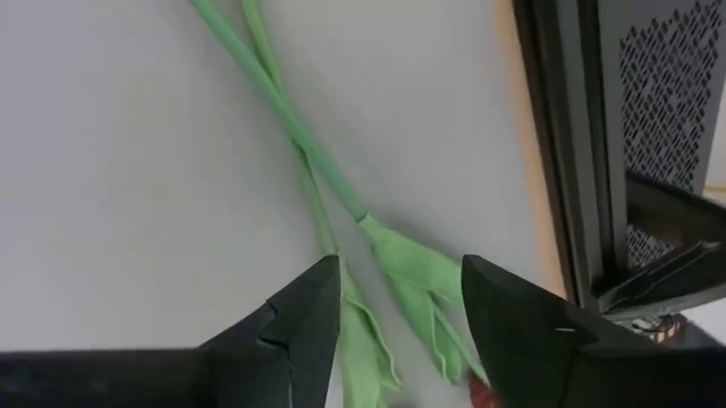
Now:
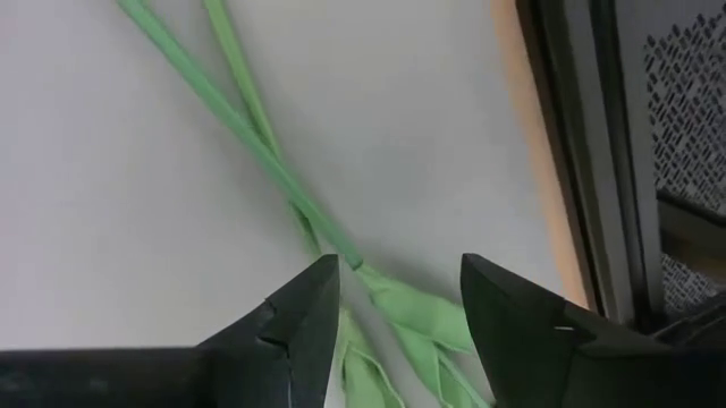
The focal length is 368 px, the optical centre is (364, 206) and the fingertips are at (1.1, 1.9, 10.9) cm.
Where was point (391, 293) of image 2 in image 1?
[391, 244]
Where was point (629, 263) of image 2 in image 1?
[599, 228]
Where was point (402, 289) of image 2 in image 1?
[401, 241]
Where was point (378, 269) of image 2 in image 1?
[380, 220]
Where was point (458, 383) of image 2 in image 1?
[449, 336]
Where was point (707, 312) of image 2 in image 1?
[664, 265]
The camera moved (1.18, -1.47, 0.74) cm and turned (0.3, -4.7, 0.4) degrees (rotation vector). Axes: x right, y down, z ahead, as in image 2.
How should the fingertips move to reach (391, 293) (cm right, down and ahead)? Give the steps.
Same point in image 1: (391, 244)
Lens distortion: small
Without the rotation = (391, 244) rotated by (-0.3, 4.7, -0.4) degrees = (422, 246)
Disparity in y = 246 - 293 = -47 px
Pixels from centre = 246 - 206 = 40 px
Depth = (focal length * move down - pixels from centre * move ahead) / disparity = (368 * (-1.47) - 40 * 0.74) / (-47) = (-540.96 - 29.6) / (-47) = -570.56 / (-47) = 12.1 cm
Right of the camera = (x - centre x) * depth / focal length = (391 - 364) * 12.1 / 368 = 0.9 cm
Down from the camera = (y - centre y) * depth / focal length = (293 - 206) * 12.1 / 368 = 2.9 cm
Offset = (right, down, depth) - fingertips = (0.9, 2.9, 12.1) - (1.1, 1.9, 10.9) = (-0.2, 1.0, 1.2) cm
Between the fingers? maybe
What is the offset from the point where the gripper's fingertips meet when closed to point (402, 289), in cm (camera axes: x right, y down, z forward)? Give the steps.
Same point in image 1: (401, 241)
Lens distortion: small
Without the rotation = (401, 241) rotated by (-0.3, 4.7, -0.4) degrees = (432, 243)
Disparity in y = 243 - 289 = -46 px
Pixels from centre = 243 - 206 = 37 px
Depth = (focal length * move down - pixels from centre * move ahead) / disparity = (368 * (-1.47) - 37 * 0.74) / (-46) = (-540.96 - 27.38) / (-46) = -568.34 / (-46) = 12.4 cm
Right of the camera = (x - centre x) * depth / focal length = (402 - 364) * 12.4 / 368 = 1.3 cm
Down from the camera = (y - centre y) * depth / focal length = (289 - 206) * 12.4 / 368 = 2.8 cm
Offset = (right, down, depth) - fingertips = (1.3, 2.8, 12.4) - (1.1, 1.9, 10.9) = (0.2, 0.9, 1.5) cm
Between the fingers? maybe
